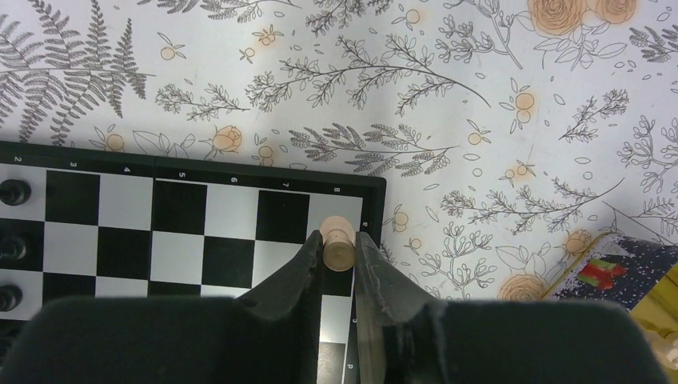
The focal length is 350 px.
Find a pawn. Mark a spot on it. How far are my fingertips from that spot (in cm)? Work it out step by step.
Where the fingertips would meet: pixel (340, 238), depth ~ 14.9 cm
Pawn: pixel (15, 188), depth ~ 20.0 cm
Ahead = object depth - fingertip depth = 20.0 - 14.9 = 5.1 cm
Right of the fingertips ~ -19.0 cm
Down from the fingertips ~ -2.3 cm
Straight-line distance = sqrt(ahead**2 + right**2 + down**2) = sqrt(5.1**2 + (-19.0)**2 + (-2.3)**2) = 19.8 cm
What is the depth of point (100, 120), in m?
0.220
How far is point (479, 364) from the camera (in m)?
0.030
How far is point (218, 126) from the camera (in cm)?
22.4
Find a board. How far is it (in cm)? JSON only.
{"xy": [142, 226], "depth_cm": 21.1}
